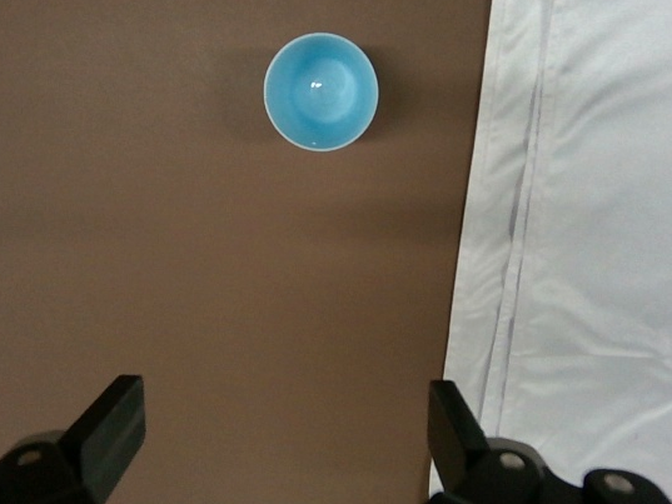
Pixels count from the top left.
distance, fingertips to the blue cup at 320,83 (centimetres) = 29
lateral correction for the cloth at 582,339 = right
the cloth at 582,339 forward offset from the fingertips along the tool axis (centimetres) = 28
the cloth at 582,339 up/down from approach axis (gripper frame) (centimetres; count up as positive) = -7
